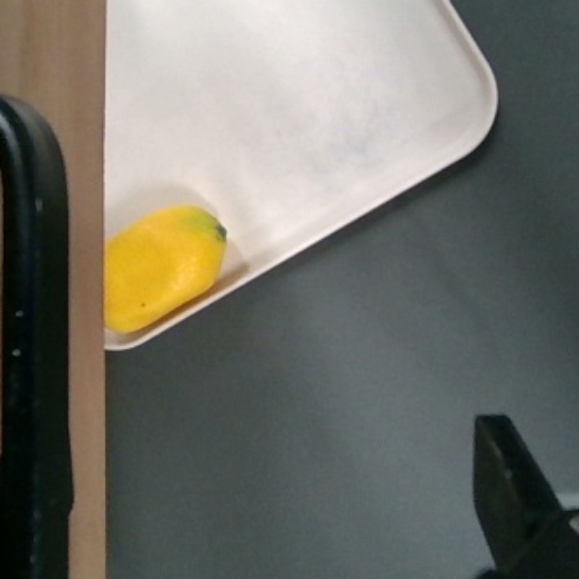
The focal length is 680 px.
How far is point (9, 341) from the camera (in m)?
0.110
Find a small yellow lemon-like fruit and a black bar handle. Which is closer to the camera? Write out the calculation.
Small yellow lemon-like fruit: at (164, 260), depth ≈ 33.6 cm
Black bar handle: at (34, 488), depth ≈ 10.8 cm
Compare the depths: 10.8 < 33.6
Answer: black bar handle
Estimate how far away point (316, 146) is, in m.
0.368
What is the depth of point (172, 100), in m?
0.381
